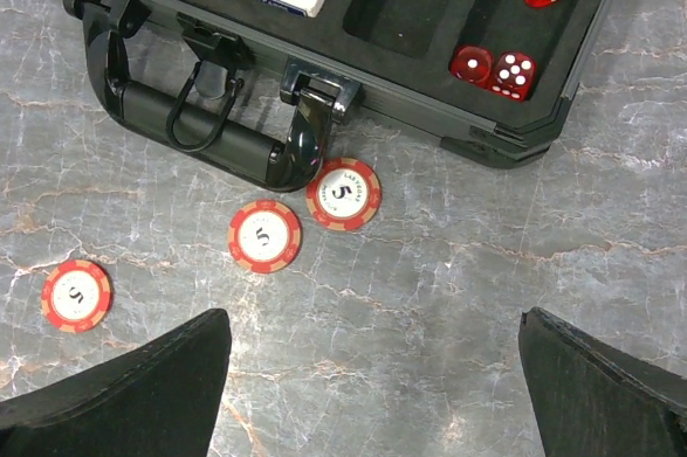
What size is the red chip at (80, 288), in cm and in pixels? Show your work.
Actual size ≈ 4.0 cm
Edge pixels: (60, 329), (93, 263)
Size in pixels = sqrt((93 - 60)^2 + (329 - 263)^2) = 74 px
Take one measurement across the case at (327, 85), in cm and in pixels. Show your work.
Actual size ≈ 24.2 cm
Edge pixels: (93, 85), (577, 85)
Size in pixels = 577 - 93 = 484 px
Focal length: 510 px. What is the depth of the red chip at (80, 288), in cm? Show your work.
Depth = focal length * actual size / size in pixels = 510 * 4.0 / 74 = 27.6 cm
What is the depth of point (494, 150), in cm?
23.1
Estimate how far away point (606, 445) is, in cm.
9.4
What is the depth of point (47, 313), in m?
0.274
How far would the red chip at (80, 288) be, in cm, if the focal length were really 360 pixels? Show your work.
Depth = focal length * actual size / size in pixels = 360 * 4.0 / 74 = 19.5 cm
